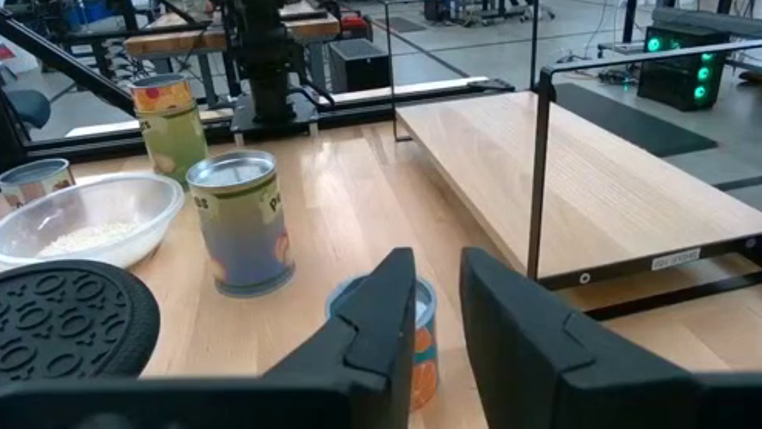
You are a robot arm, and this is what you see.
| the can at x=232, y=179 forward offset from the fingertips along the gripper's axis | 24.7cm |
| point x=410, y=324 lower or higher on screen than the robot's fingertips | lower |
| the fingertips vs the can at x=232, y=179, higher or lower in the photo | lower |
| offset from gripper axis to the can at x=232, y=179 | 12.7cm left, 6.4cm down |
